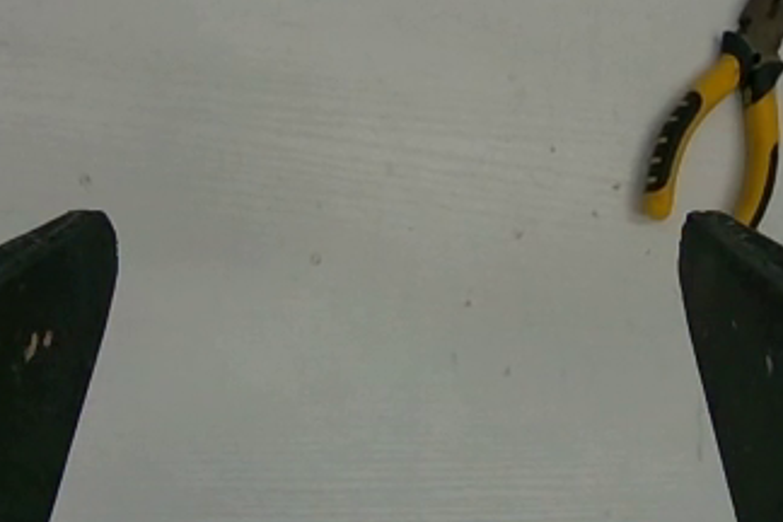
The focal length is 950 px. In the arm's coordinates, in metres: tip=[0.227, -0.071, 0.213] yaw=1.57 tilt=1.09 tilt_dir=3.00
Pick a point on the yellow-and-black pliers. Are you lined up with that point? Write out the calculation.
Yellow-and-black pliers: at (750, 66)
Where the gripper would land if lowered straight down: (267, 276)
Gap right in the image ≈ 0.214 m
Gap up in the image ≈ 0.094 m
Image right, in the arm's axes = (cos(yaw), sin(yaw)) = (cos(1.57), sin(1.57)) = (0.001, 1.000)
Image up, in the arm's axes = (-sin(yaw), cos(yaw)) = (-1.000, 0.001)
Move = gap right * image right + gap up * image up = 0.214 * (0.001, 1.000) + 0.094 * (-1.000, 0.001) = (-0.094, 0.214) m
New position = tip + move = (0.227, -0.071) + (-0.094, 0.214) = (0.133, 0.143) m
Distance to move = sqrt((-0.094)^2 + 0.214^2) = 0.234 m
Lined up (within 0.02 m)? 0.234 >= 0.02, so no
